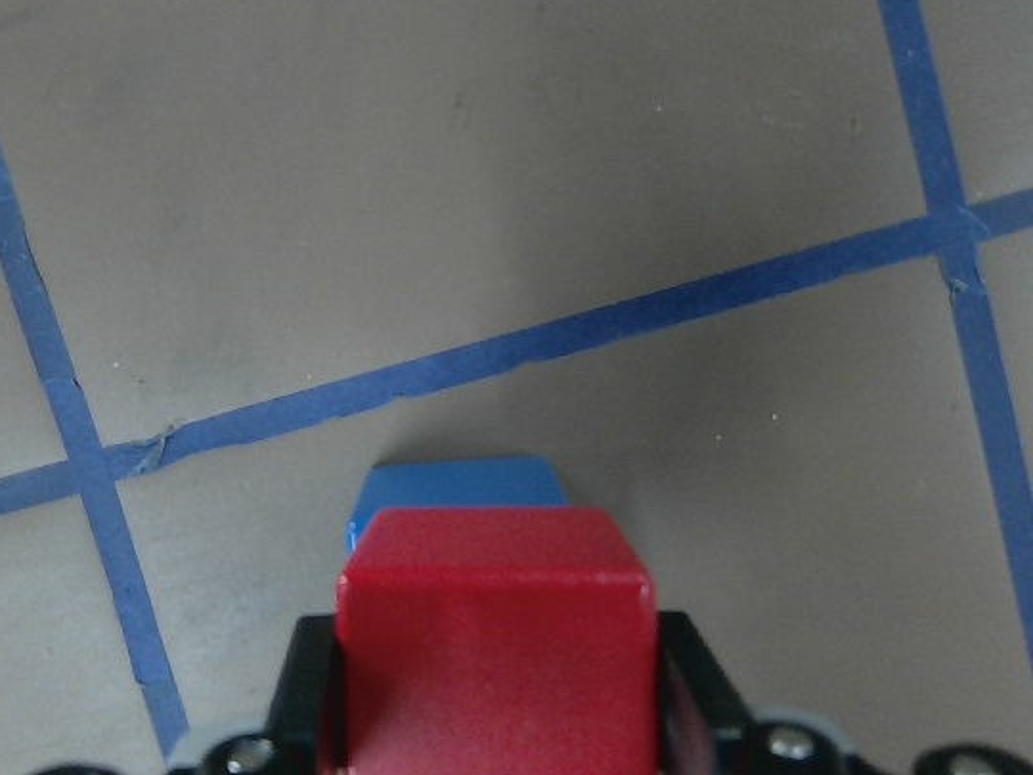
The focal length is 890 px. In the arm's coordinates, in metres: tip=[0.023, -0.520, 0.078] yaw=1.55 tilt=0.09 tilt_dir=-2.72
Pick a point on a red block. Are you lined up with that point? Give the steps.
Red block: pixel (494, 628)
Where the gripper would land: (490, 660)
Gap right in the picture: about 0.000 m
Gap up in the picture: about 0.010 m
Picture right, in the arm's axes = (cos(yaw), sin(yaw)) = (cos(1.55), sin(1.55)) = (0.021, 1.000)
Picture up, in the arm's axes = (-sin(yaw), cos(yaw)) = (-1.000, 0.021)
Move = gap right * picture right + gap up * picture up = 0.000 * (0.021, 1.000) + 0.010 * (-1.000, 0.021) = (-0.010, 0.000) m
Goal = tip + move = (0.023, -0.520) + (-0.010, 0.000) = (0.013, -0.520) m
Length of the move = sqrt((-0.010)^2 + 0.000^2) = 0.010 m
Lined up (within 0.02 m)? 0.010 < 0.02, so yes
